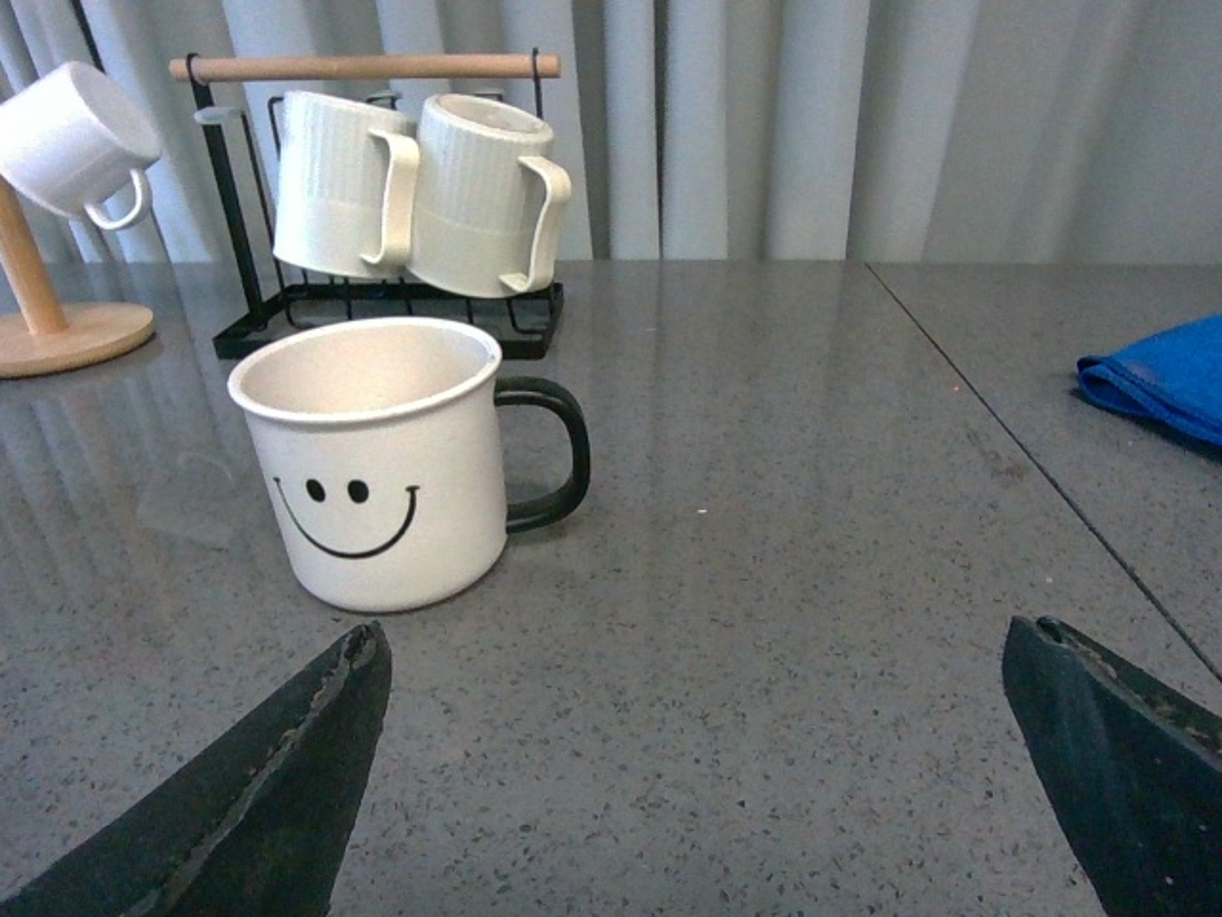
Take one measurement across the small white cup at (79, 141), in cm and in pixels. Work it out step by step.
Physical size ≈ 9.4 cm
Opposite edges: (57, 212), (101, 73)
Apparent size = sqrt((101 - 57)^2 + (212 - 73)^2) = 146 px
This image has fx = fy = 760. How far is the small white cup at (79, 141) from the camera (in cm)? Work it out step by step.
Depth = focal length * physical size / apparent size = 760 * 9.4 / 146 = 48.9 cm
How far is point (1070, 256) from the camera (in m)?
0.73
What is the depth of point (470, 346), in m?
0.30
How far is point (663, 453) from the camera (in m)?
0.40
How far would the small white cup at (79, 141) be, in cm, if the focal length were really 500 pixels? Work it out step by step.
Depth = focal length * physical size / apparent size = 500 * 9.4 / 146 = 32.2 cm
